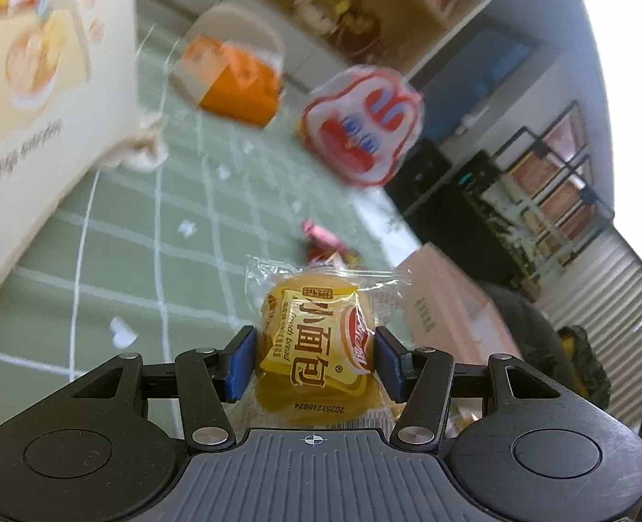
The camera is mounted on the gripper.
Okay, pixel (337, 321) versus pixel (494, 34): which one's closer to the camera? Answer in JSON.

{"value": "pixel (337, 321)"}

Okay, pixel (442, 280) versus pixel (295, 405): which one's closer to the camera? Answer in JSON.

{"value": "pixel (295, 405)"}

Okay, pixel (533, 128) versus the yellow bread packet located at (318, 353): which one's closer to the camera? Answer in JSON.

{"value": "yellow bread packet located at (318, 353)"}

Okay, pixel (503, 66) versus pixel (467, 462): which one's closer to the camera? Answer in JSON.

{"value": "pixel (467, 462)"}

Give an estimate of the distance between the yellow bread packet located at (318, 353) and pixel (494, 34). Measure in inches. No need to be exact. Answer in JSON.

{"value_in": 138}

